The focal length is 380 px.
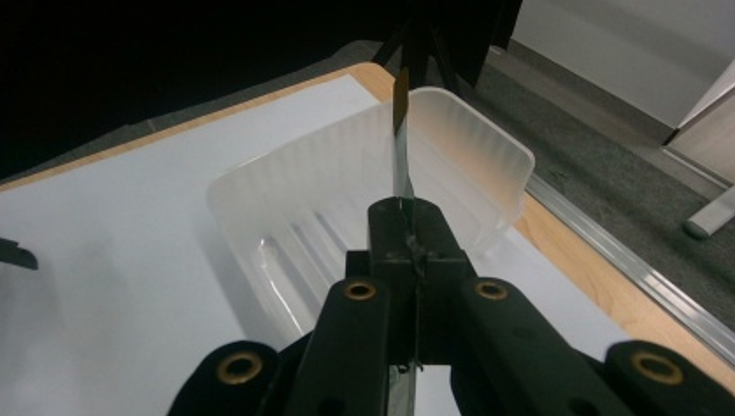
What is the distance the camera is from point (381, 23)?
1.59 metres

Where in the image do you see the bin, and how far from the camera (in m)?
(286,215), 0.358 m

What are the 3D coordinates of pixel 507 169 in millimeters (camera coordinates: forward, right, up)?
(328, 121, 33)

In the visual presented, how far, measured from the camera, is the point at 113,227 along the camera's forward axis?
36.6cm

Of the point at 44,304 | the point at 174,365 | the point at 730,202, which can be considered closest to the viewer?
the point at 174,365

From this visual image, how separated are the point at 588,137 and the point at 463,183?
137.8cm

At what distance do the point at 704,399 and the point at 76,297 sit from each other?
401 millimetres

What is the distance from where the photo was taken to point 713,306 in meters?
1.05

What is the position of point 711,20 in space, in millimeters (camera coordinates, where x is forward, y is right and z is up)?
(1194, 1083, 592)

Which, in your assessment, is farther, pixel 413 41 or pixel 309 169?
pixel 413 41

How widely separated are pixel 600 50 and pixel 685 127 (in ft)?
1.43

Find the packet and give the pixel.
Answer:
(400, 143)

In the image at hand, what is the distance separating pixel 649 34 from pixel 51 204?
174.3 cm

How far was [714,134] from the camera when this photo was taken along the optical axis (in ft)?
4.89

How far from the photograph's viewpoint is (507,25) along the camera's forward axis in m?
1.76

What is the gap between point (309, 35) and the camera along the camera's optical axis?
1.42m

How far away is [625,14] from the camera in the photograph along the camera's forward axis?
4.516 ft

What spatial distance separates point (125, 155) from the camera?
42.7 centimetres

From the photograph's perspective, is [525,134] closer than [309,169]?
No
